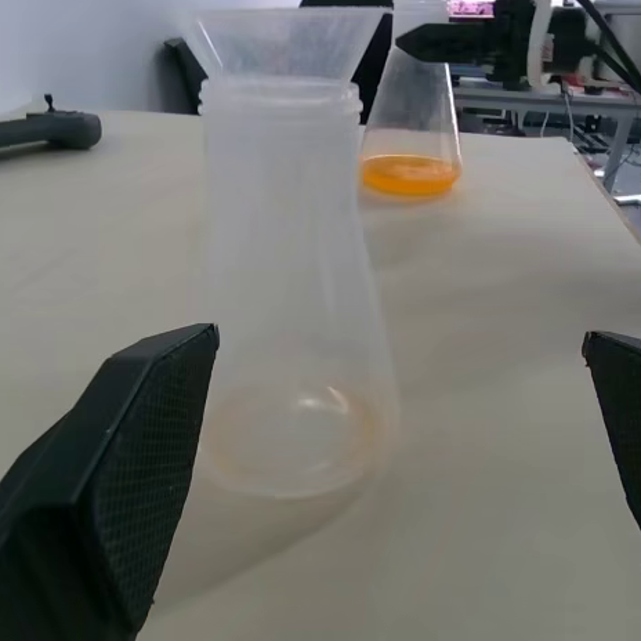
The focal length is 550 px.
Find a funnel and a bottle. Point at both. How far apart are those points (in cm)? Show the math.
Funnel: at (318, 43), depth: about 13.2 cm
Bottle: at (322, 444), depth: about 21.7 cm
Gap across the image: about 11.8 cm
Depth gap = 21.7 - 13.2 = 8.5 cm
Distance = sqrt(gap across the image^2 + depth gap^2) = sqrt(11.8^2 + 8.5^2) = 14.5 cm
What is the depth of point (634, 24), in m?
0.353
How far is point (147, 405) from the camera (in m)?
0.070
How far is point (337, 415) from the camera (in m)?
0.232
